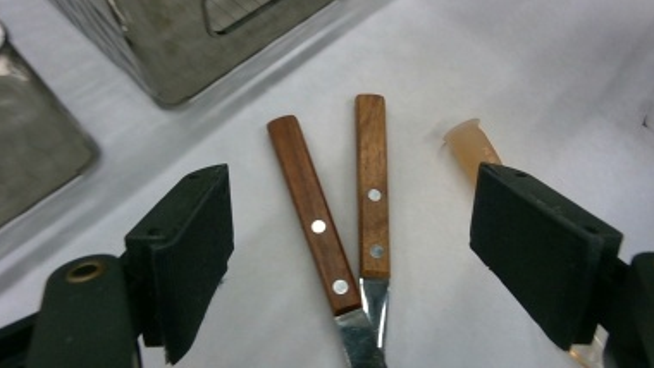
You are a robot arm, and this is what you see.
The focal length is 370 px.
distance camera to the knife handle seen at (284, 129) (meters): 0.187
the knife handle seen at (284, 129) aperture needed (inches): 0.5
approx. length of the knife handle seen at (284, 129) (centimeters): 9.5
